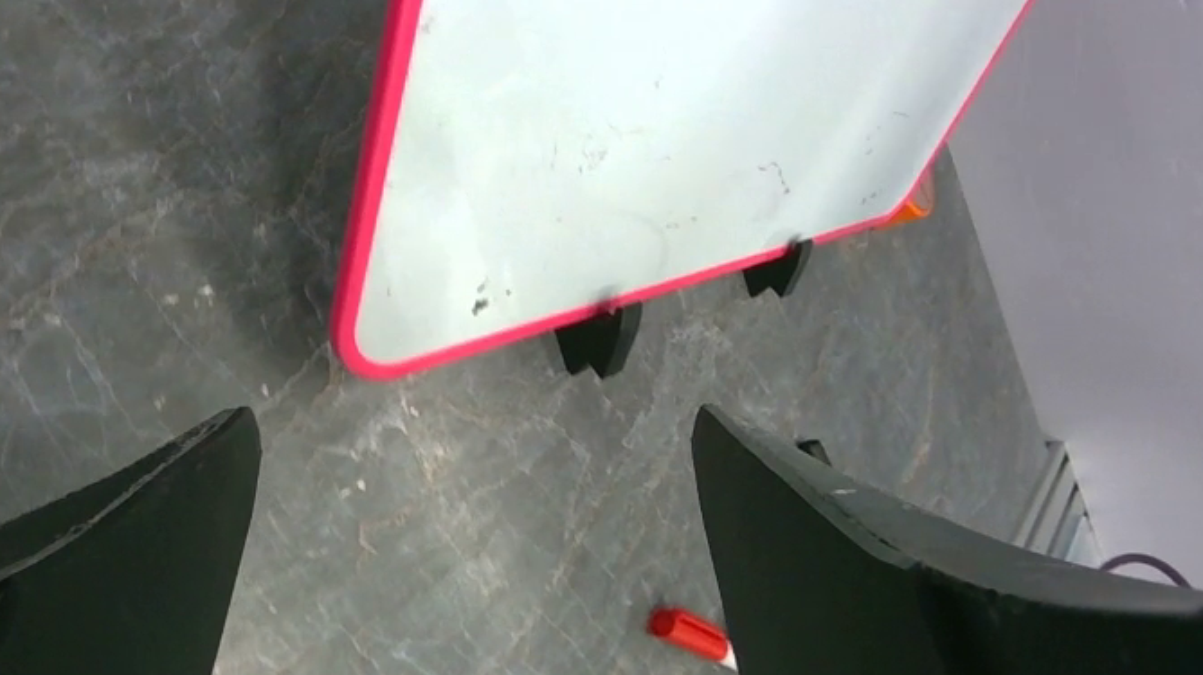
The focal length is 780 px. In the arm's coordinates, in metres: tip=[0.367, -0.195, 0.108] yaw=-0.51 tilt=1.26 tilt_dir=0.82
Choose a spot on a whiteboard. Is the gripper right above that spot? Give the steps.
Whiteboard: pixel (683, 67)
Going straight down, the gripper lands at: (270, 475)
Offset right in the image ≈ 0.085 m
Offset up in the image ≈ 0.122 m
Image right, in the arm's axes = (cos(yaw), sin(yaw)) = (cos(-0.51), sin(-0.51)) = (0.873, -0.488)
Image up, in the arm's axes = (-sin(yaw), cos(yaw)) = (0.488, 0.873)
Move = offset right · image right + offset up · image up = 0.085 · (0.873, -0.488) + 0.122 · (0.488, 0.873) = (0.134, 0.065) m
Target = tip + move = (0.367, -0.195) + (0.134, 0.065) = (0.501, -0.130) m
Distance to move = √(0.134² + 0.065²) = 0.149 m
Lined up (within 0.02 m)? 0.149 ≥ 0.02, so no
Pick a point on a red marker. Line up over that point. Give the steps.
Red marker: pixel (678, 625)
Going straight down, the gripper lands at: (270, 475)
Offset right in the image ≈ 0.173 m
Offset up in the image ≈ -0.047 m
Image right, in the arm's axes = (cos(yaw), sin(yaw)) = (cos(-0.51), sin(-0.51)) = (0.873, -0.488)
Image up, in the arm's axes = (-sin(yaw), cos(yaw)) = (0.488, 0.873)
Move = offset right · image right + offset up · image up = 0.173 · (0.873, -0.488) + (-0.047) · (0.488, 0.873) = (0.128, -0.125) m
Target = tip + move = (0.367, -0.195) + (0.128, -0.125) = (0.495, -0.320) m
Distance to move = √(0.128² + (-0.125)²) = 0.179 m
Lined up before moving (within 0.02 m)? 0.179 ≥ 0.02, so no
